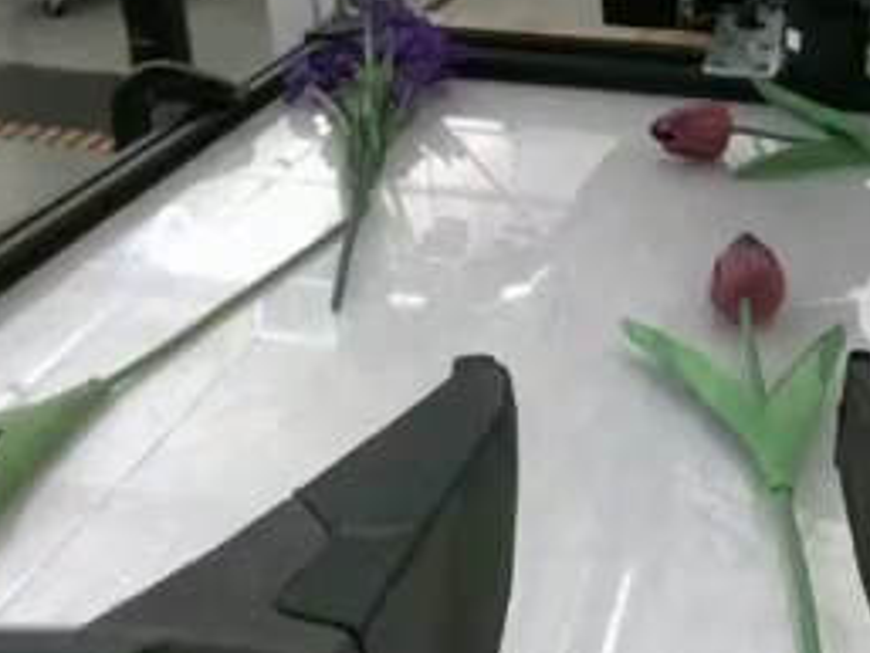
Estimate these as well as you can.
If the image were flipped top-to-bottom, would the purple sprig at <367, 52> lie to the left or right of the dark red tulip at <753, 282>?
left
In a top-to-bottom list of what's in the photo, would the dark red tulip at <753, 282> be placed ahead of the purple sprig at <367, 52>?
no
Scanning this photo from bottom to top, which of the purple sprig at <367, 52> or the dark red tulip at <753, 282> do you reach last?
the purple sprig
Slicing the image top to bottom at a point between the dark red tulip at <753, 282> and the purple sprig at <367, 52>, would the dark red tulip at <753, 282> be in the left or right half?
right
